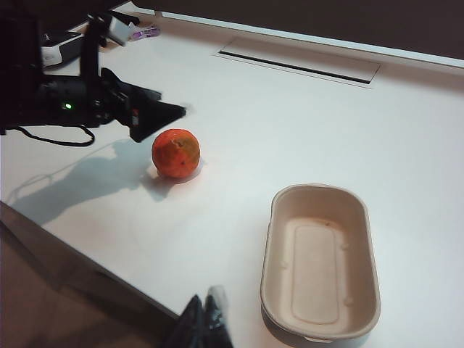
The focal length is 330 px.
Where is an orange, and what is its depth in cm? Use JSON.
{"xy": [176, 146], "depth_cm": 48.2}
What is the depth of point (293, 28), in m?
0.83
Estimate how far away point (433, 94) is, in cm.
63.3
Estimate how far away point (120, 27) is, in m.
0.37
